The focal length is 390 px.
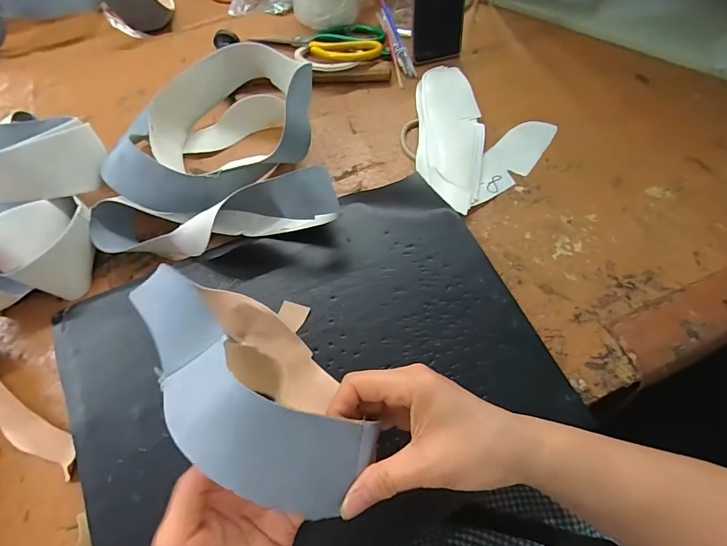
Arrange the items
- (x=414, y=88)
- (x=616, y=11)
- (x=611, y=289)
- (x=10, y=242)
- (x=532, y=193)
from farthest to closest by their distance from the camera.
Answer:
(x=616, y=11) → (x=414, y=88) → (x=532, y=193) → (x=611, y=289) → (x=10, y=242)

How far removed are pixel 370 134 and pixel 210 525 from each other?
0.44 m

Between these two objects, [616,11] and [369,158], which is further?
[616,11]

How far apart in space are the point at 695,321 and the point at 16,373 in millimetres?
662

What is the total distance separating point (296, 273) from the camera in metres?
0.41

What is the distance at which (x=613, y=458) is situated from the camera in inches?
10.18

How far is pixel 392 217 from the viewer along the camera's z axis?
1.424 feet

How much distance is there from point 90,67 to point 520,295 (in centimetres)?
63.8

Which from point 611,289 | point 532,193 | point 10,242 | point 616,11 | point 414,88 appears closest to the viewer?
point 10,242

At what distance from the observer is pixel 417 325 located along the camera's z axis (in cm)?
38.4

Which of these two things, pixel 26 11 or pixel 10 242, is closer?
pixel 10 242

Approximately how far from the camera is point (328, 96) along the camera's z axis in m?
0.53

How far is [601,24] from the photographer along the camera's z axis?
0.61 m

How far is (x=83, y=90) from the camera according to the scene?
52.4cm

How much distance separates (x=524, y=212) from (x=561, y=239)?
0.05 metres

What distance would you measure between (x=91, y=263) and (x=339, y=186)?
0.904 feet

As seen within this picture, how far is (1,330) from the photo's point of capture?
39.0 cm

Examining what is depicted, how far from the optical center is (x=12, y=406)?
35.7cm

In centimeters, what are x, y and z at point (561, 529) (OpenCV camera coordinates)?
(19.4, 25.2, 38.7)

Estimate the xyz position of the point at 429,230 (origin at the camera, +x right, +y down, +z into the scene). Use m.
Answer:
(0.071, -0.045, 0.426)

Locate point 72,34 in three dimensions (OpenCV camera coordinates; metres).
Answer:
(-0.447, -0.366, 0.605)

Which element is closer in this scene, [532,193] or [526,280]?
[526,280]

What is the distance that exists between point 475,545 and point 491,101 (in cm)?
52.5
